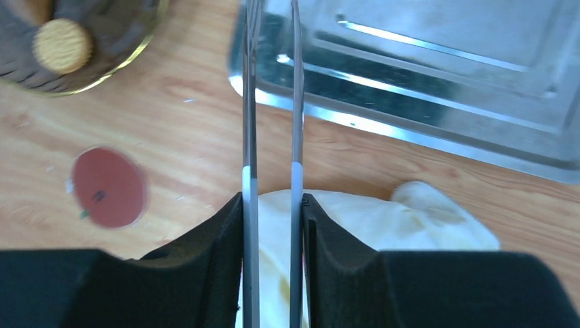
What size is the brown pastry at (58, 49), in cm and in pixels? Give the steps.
Physical size ≈ 5.2 cm
Edges: (42, 66), (82, 26)
Apparent size = √((82 − 42)² + (66 − 26)²) = 57 px
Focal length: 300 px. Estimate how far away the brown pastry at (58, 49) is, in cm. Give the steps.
Distance from the camera = focal length × physical size / apparent size = 300 × 5.2 / 57 = 27.4 cm
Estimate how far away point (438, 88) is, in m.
0.264
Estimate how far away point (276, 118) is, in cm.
28.0
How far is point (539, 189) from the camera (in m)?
0.269
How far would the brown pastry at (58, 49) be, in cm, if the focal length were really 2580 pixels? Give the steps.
Distance from the camera = focal length × physical size / apparent size = 2580 × 5.2 / 57 = 235.4 cm
